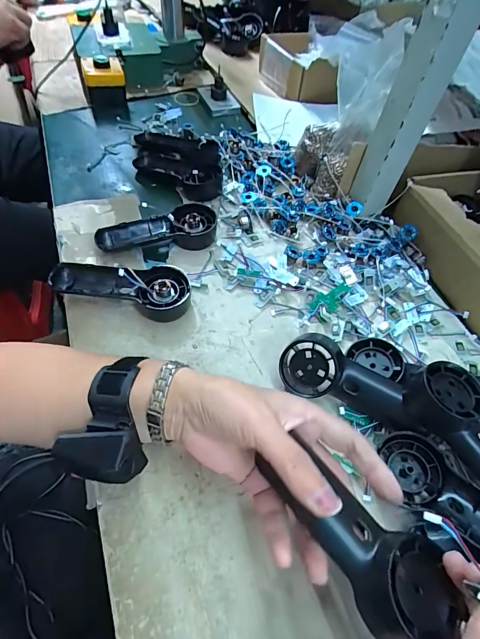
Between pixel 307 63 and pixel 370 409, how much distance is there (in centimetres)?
64.3

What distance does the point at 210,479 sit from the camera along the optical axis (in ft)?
1.056

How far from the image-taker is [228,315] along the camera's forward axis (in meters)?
0.423

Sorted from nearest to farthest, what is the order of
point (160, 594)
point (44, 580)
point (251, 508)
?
point (160, 594), point (251, 508), point (44, 580)

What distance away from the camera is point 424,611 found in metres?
0.212

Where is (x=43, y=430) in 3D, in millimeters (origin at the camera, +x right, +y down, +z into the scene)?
(-167, 94, 308)

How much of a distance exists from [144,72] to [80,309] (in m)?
0.588

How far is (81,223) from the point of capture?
1.616 feet

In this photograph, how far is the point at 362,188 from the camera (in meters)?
0.505

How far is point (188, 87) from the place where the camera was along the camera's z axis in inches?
29.29

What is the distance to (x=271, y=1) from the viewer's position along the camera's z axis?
2.826 ft

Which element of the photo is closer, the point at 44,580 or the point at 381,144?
the point at 44,580

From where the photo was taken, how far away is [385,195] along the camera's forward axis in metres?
0.500

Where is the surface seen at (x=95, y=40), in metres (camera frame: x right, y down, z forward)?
(-0.273, -0.527, 0.687)

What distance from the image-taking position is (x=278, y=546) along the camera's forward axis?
0.734ft

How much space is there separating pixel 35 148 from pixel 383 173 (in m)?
0.909

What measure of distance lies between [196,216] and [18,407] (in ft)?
0.961

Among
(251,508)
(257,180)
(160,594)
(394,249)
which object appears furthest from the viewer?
(257,180)

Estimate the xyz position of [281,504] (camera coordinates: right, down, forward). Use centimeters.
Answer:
(2.9, 13.1, 25.7)

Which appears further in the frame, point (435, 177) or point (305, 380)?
point (435, 177)

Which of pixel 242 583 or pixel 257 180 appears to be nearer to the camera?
pixel 242 583

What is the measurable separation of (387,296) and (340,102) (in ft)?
0.941

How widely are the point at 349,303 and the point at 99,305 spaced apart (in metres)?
0.294
